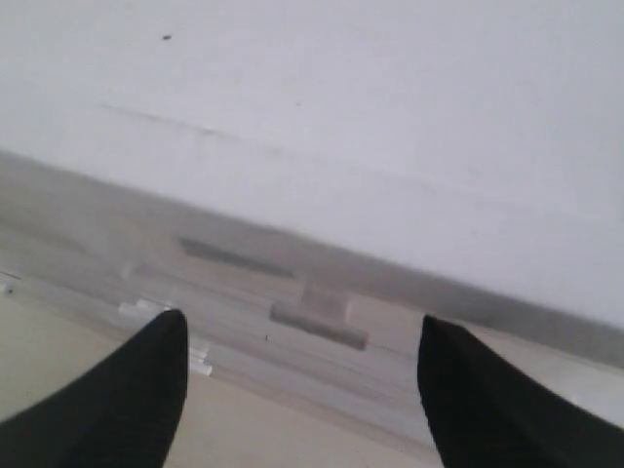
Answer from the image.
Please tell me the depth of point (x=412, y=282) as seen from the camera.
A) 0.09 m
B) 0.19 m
A
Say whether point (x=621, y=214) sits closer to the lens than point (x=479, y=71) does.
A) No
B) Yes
B
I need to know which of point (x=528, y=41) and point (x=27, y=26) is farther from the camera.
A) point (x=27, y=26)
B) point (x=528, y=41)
A
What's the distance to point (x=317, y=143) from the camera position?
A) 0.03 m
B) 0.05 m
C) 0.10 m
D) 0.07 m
C
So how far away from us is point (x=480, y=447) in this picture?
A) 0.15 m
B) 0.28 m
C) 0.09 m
C
